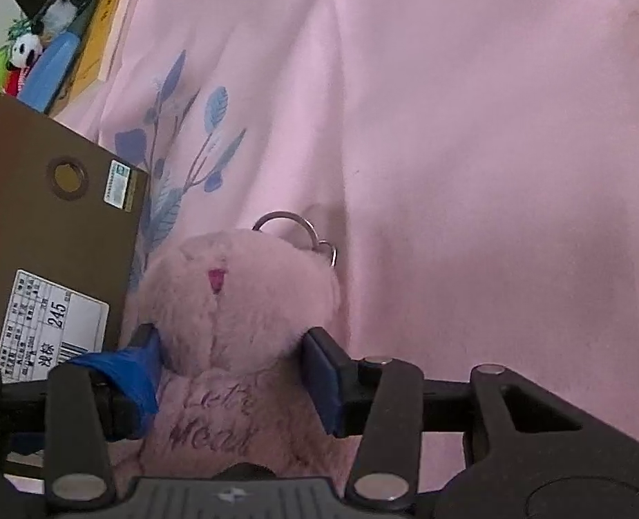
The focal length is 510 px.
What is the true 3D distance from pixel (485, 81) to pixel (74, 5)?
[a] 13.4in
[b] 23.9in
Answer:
[b]
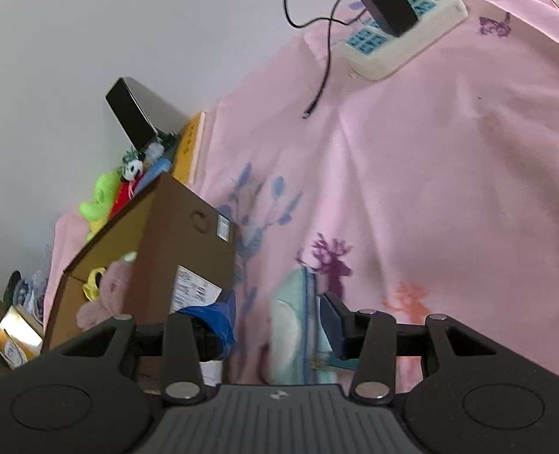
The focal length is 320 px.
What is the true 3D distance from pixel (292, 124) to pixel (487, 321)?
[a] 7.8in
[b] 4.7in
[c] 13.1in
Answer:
[c]
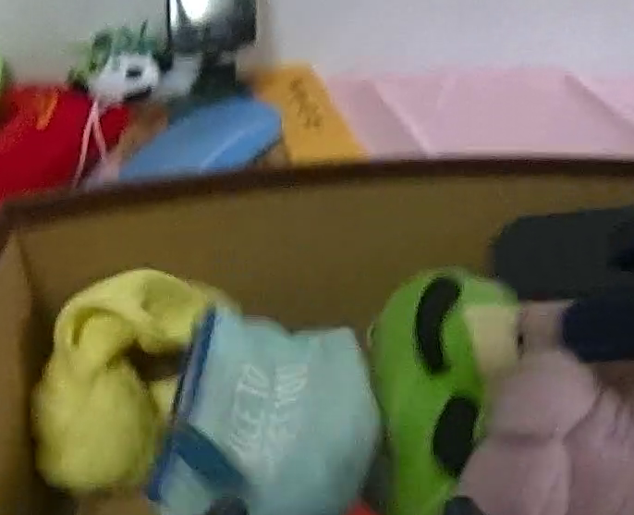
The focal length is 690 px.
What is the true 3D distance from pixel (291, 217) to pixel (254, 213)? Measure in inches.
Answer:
0.6in.
